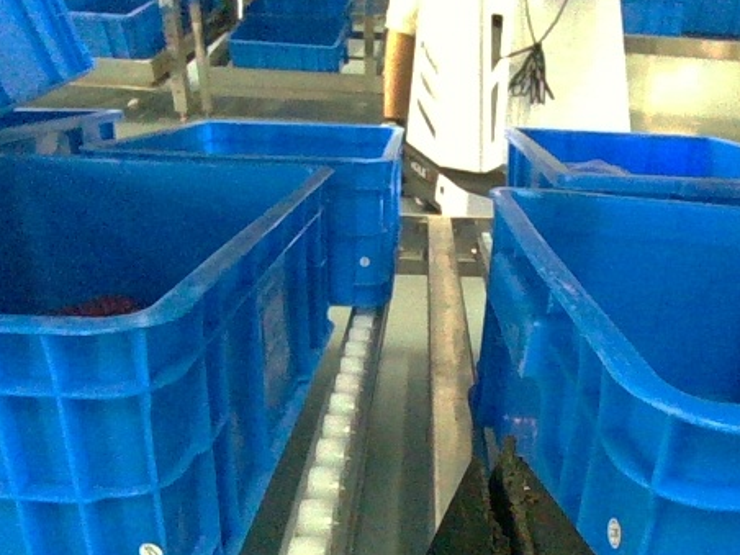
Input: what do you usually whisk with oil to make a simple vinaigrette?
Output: vinegar
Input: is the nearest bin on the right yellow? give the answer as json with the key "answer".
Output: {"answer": "no"}
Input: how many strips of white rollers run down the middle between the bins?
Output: there is one strip of white rollers.
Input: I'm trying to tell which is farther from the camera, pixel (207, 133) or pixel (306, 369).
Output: Pixel (207, 133)
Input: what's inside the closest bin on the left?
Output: something dark reddish
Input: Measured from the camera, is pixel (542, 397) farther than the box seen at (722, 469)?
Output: Yes
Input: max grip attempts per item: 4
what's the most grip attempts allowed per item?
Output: up to 4 grip attempts are allowed per item.
